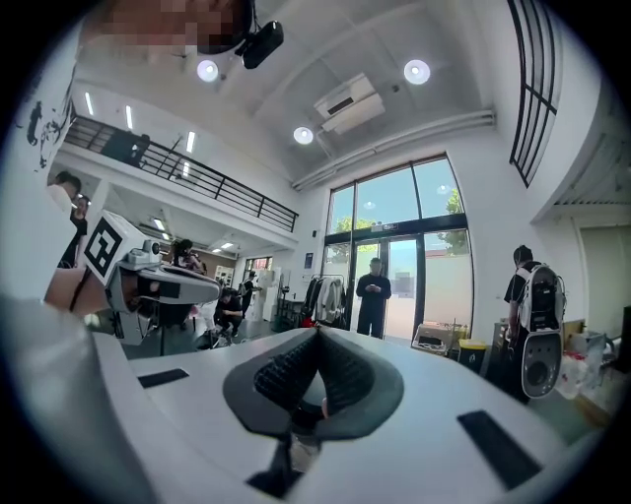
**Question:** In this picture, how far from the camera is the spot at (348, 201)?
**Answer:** about 5.55 m

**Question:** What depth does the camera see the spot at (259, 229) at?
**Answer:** about 5.44 m

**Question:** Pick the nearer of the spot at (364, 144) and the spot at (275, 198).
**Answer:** the spot at (364, 144)

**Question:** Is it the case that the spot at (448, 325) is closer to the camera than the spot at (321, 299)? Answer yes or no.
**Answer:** yes

